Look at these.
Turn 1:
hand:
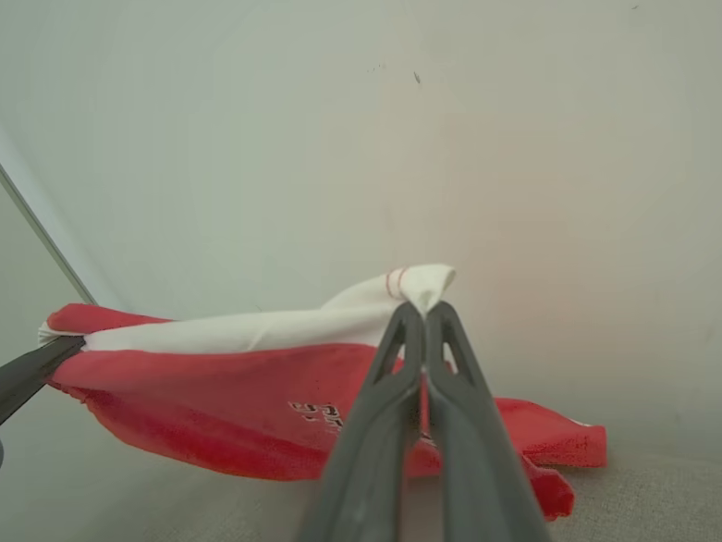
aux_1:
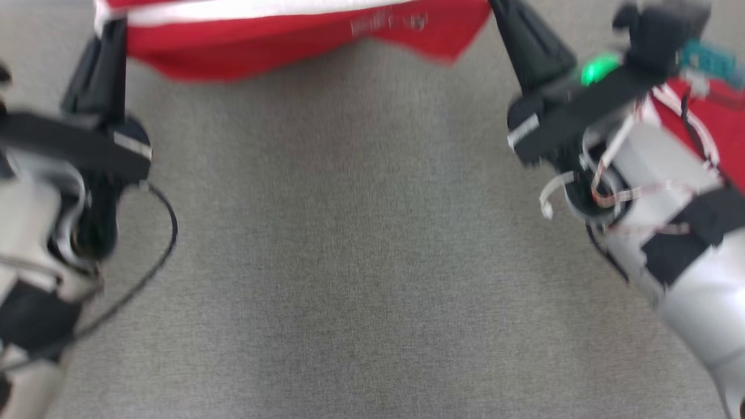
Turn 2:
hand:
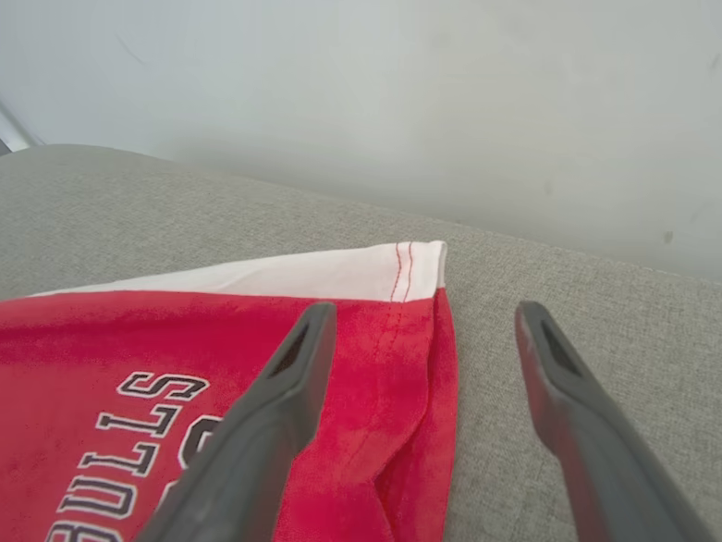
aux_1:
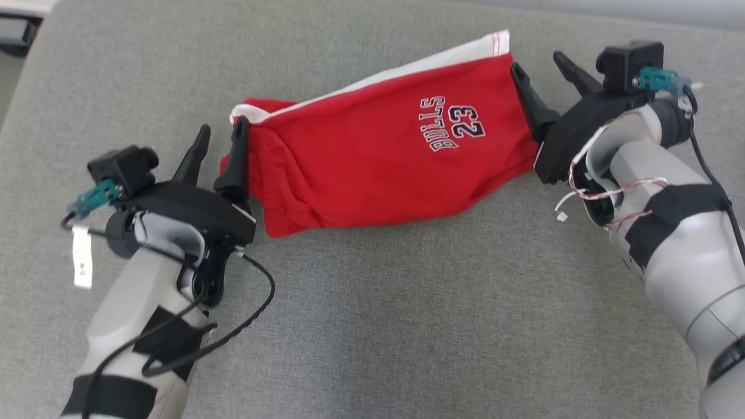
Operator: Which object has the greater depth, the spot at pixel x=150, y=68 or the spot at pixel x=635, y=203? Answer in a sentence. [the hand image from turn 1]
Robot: Of the spot at pixel x=150, y=68 and the spot at pixel x=635, y=203, the one farther from the camera is the spot at pixel x=150, y=68.
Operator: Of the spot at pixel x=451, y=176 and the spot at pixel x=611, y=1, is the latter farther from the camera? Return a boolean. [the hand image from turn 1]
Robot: False
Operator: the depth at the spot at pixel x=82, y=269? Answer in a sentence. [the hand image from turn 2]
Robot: The z-distance from the camera to the spot at pixel x=82, y=269 is 29.1 centimetres.
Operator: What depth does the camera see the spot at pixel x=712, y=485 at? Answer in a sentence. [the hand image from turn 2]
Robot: The spot at pixel x=712, y=485 lies at roughly 12.2 centimetres from the camera.
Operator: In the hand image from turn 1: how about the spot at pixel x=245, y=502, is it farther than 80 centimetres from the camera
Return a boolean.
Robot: False
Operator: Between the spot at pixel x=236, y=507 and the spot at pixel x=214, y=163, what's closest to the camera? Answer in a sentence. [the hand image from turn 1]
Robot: Of the spot at pixel x=214, y=163 and the spot at pixel x=236, y=507, the one nearer the lens is the spot at pixel x=236, y=507.
